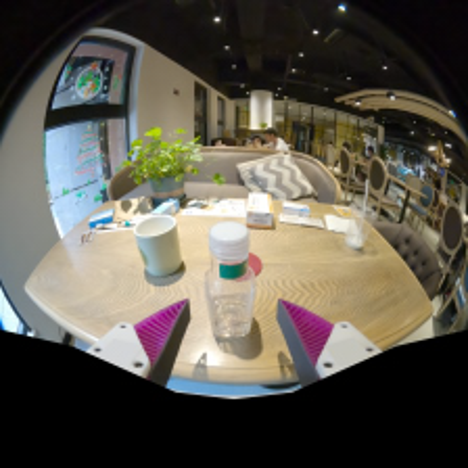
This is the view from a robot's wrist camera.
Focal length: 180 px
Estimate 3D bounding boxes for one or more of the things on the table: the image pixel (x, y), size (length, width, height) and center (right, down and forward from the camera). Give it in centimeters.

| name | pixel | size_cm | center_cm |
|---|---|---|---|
| clear plastic bottle | [230, 281] | [5.2, 4.5, 16.2] | [-0.6, 7.2, 20.8] |

